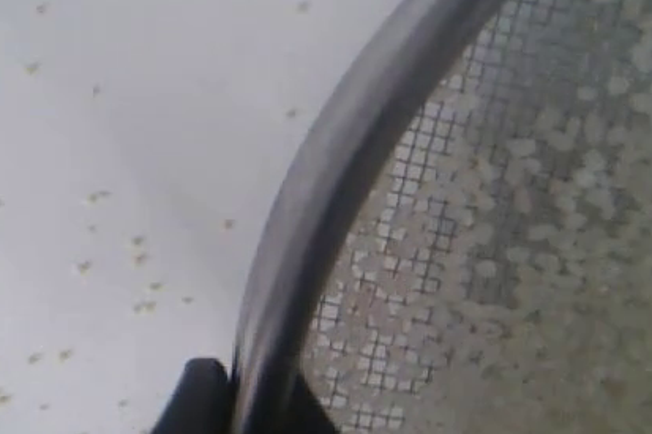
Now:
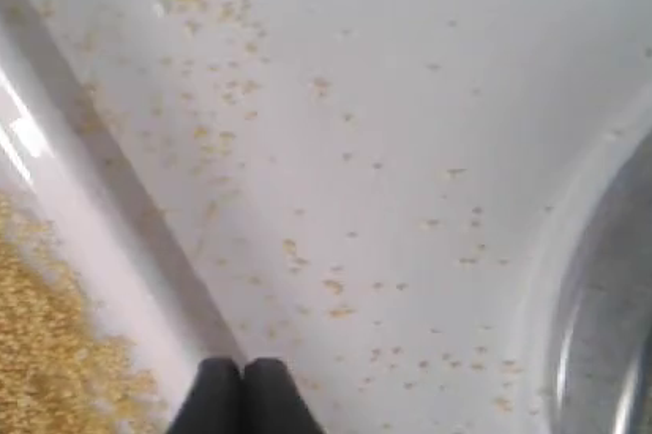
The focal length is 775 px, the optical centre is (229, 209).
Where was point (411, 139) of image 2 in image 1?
[26, 165]
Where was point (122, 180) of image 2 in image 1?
out of view
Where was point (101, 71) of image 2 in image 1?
out of view
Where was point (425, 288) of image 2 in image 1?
[95, 350]
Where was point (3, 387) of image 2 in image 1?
out of view
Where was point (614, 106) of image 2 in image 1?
[273, 83]
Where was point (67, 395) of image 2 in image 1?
out of view
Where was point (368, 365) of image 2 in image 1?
out of view
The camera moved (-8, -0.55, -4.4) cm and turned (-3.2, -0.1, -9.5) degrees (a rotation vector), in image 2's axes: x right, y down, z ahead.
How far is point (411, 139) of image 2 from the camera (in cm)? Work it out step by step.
In image 1: (26, 165)
Lens distortion: small
Without the rotation = (26, 165) rotated by (3.2, 0.1, 9.5) degrees = (40, 89)
Shift in x = 40 − 411 = -371 px
Pixels from centre = 40 − 229 = -189 px
Depth = (focal length × move right − pixels from centre × move ahead) ÷ shift = (775 × (-8) − (-189) × (-4.4)) ÷ (-371) = (-6200 − 831.6) ÷ (-371) = -7031.6 ÷ (-371) = 19.0 cm
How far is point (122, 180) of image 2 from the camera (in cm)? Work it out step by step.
In image 1: out of view, so can't triangulate
Estimated depth ≈ 19.1 cm
